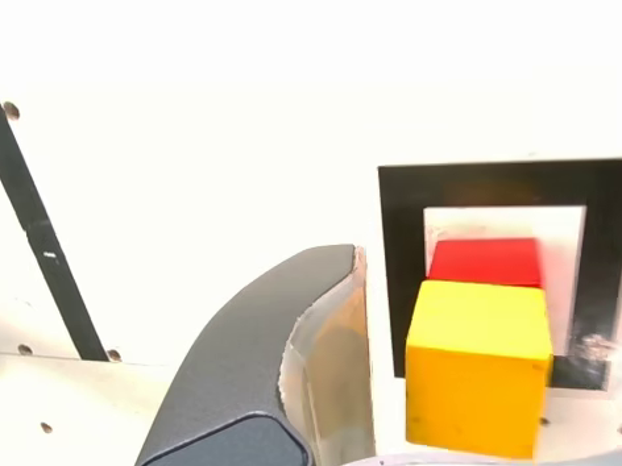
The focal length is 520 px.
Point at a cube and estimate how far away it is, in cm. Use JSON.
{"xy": [479, 353], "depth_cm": 14.5}
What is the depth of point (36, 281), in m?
0.281
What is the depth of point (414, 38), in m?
0.181
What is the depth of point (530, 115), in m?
0.184
